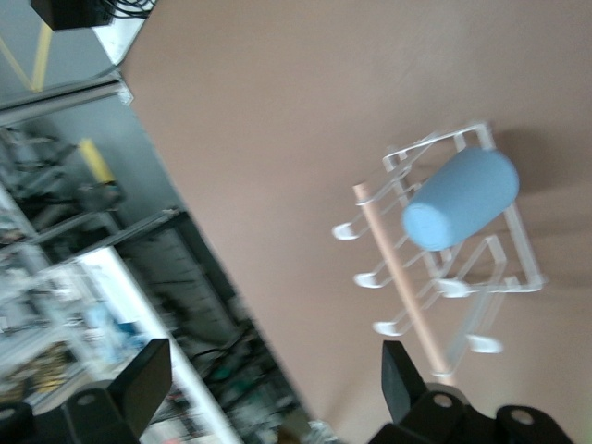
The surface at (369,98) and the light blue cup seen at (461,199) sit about 8.7 inches from each other.
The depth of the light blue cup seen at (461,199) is 12.8 inches.
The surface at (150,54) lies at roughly 28.9 inches from the camera.
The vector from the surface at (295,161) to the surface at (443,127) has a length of 10.4 inches.
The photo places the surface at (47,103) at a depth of 30.7 inches.
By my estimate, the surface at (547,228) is 16.5 inches from the camera.
